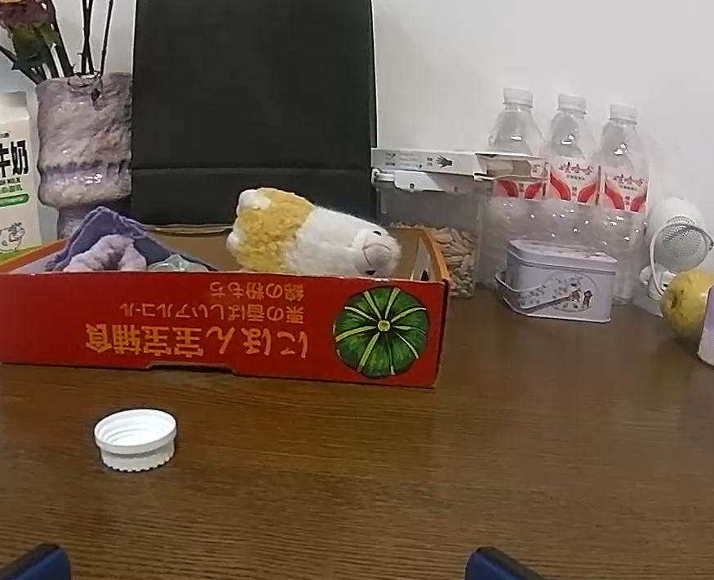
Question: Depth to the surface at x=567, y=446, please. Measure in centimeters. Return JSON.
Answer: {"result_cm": 32.2}

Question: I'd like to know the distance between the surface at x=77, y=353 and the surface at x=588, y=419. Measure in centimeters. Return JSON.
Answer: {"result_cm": 34.7}

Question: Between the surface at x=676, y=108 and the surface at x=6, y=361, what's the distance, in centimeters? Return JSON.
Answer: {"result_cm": 74.8}

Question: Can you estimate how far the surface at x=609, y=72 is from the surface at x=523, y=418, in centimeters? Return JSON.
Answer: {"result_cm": 48.8}

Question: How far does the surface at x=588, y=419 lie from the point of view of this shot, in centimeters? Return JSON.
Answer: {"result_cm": 35.7}

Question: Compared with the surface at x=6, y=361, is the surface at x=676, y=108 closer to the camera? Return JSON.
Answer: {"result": false}

